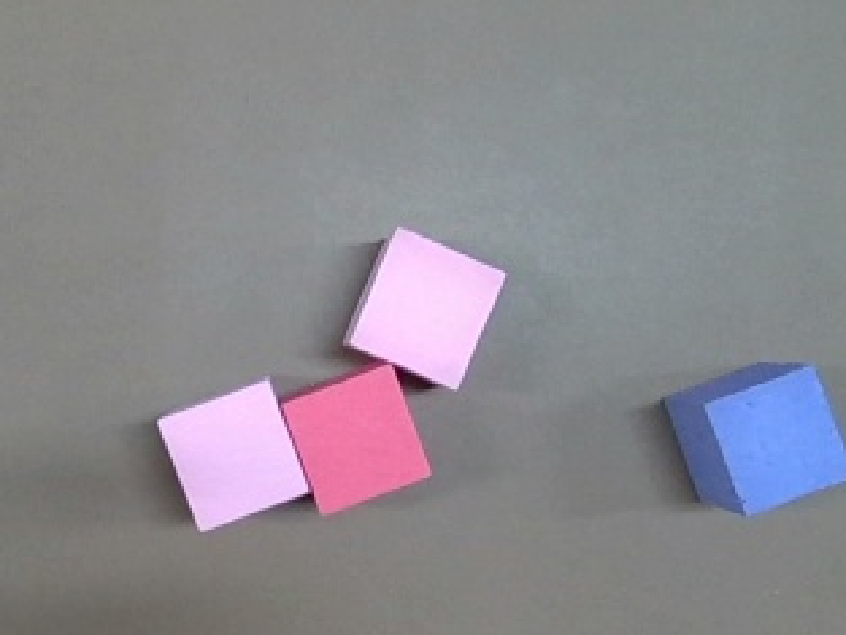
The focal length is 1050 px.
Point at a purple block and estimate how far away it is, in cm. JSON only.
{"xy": [760, 439], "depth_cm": 51.6}
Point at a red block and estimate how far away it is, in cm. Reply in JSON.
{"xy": [355, 439], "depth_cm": 51.8}
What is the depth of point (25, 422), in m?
0.579
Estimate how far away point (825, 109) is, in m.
0.563
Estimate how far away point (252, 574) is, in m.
0.585
